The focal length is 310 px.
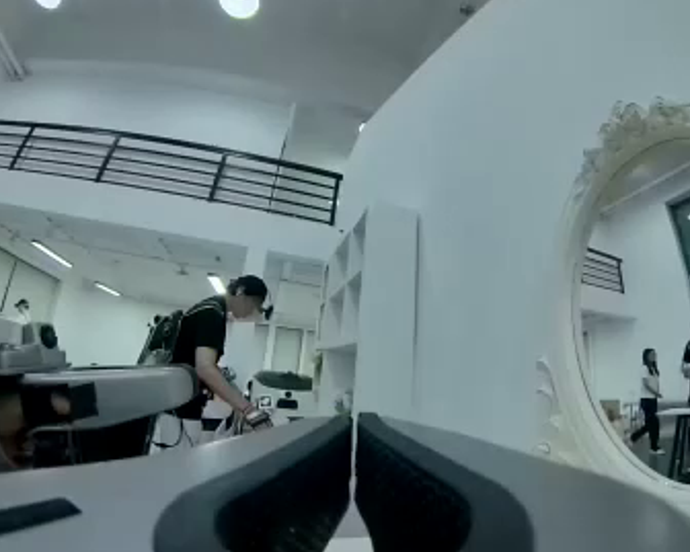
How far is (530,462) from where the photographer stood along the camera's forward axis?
68mm

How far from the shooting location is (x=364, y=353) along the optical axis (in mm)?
1208

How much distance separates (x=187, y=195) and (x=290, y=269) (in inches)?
61.75

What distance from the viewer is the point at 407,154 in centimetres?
177.3

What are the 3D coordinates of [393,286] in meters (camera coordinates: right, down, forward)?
(0.207, 0.045, 1.322)

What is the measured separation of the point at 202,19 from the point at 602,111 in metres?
5.44

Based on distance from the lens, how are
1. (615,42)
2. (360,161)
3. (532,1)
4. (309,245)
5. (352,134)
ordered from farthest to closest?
(352,134), (309,245), (360,161), (532,1), (615,42)

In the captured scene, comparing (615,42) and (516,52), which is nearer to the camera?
(615,42)

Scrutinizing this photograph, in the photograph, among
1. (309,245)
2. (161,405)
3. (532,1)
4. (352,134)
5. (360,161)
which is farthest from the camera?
(352,134)

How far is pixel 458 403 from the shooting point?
900mm

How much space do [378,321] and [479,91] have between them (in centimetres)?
102.4

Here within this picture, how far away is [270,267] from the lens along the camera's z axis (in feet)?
12.86

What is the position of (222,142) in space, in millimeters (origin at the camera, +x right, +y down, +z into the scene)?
(-1849, -1984, 4283)

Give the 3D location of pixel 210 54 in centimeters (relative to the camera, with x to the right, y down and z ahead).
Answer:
(-220.1, -352.3, 412.7)

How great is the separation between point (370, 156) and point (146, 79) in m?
4.45

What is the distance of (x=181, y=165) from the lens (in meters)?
3.65

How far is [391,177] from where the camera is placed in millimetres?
2000

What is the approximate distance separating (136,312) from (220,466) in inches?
261.59

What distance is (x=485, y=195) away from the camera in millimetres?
946

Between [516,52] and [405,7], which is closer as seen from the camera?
[516,52]

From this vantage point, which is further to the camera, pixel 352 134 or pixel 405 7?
pixel 352 134

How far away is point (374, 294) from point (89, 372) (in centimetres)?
117.7

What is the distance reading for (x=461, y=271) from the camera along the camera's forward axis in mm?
1031
